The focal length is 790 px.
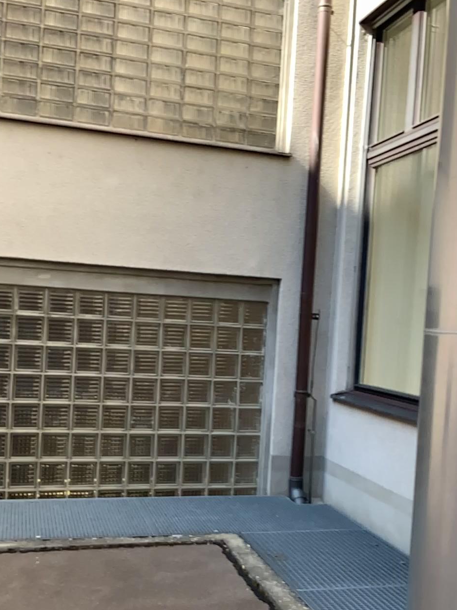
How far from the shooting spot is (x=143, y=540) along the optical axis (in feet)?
14.9

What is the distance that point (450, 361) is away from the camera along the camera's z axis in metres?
2.77

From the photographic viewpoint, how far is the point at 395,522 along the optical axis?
15.8ft

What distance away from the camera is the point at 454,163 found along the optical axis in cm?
285

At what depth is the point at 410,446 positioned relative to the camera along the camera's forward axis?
4852 millimetres
